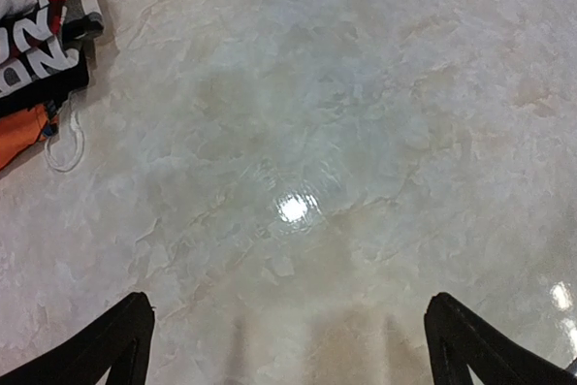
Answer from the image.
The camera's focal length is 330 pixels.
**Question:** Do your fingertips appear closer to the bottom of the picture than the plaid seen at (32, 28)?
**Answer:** yes

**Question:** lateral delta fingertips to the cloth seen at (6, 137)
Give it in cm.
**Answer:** 27 centimetres left

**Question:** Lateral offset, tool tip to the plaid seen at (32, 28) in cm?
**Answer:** 19 centimetres left

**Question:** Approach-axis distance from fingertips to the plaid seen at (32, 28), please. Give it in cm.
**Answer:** about 14 centimetres

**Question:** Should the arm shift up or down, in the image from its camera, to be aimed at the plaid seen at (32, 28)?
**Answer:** up

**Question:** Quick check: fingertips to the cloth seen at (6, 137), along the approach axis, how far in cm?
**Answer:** about 15 centimetres

